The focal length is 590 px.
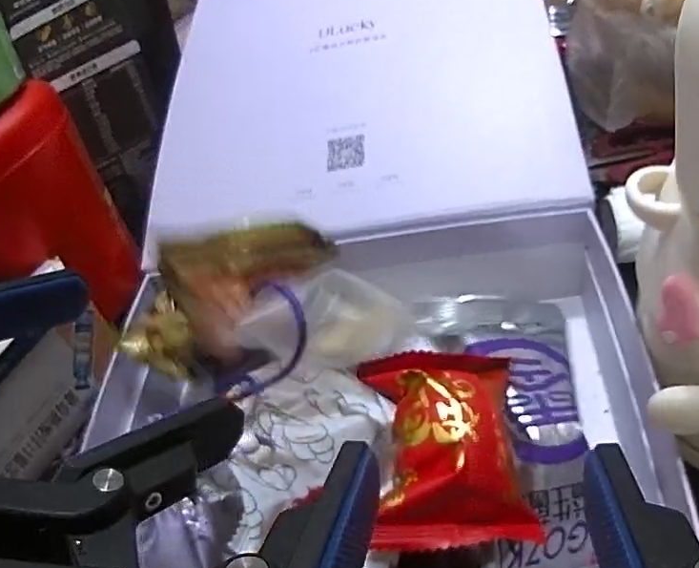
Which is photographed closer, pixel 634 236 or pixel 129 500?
pixel 129 500

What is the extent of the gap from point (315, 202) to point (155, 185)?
0.326 feet

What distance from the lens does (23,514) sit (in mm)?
95

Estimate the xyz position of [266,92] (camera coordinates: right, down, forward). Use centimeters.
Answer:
(-4.9, -10.5, 31.2)

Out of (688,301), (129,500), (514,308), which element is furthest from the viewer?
(514,308)

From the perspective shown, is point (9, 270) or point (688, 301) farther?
point (9, 270)

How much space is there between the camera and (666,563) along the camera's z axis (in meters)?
0.071

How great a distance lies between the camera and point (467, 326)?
0.733 feet

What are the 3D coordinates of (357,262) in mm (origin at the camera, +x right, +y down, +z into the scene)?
(3, -10, 272)

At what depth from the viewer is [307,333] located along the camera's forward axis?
21.3 centimetres

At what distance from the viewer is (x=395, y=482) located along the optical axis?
0.163 metres

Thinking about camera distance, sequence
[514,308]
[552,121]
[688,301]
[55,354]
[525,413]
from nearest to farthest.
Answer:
[688,301] → [525,413] → [514,308] → [552,121] → [55,354]

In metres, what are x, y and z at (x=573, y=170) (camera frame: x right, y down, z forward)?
(0.099, -0.052, 0.247)

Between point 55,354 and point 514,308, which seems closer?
point 514,308

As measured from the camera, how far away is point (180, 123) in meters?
0.323

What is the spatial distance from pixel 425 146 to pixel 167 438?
190mm

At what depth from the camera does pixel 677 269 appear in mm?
149

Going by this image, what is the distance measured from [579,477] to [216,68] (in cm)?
29.4

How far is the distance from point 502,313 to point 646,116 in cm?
23.1

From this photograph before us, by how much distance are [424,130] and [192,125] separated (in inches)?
5.32

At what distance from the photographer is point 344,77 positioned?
11.82 inches

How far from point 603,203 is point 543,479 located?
18.4 centimetres

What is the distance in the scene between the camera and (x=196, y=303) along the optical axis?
233 mm
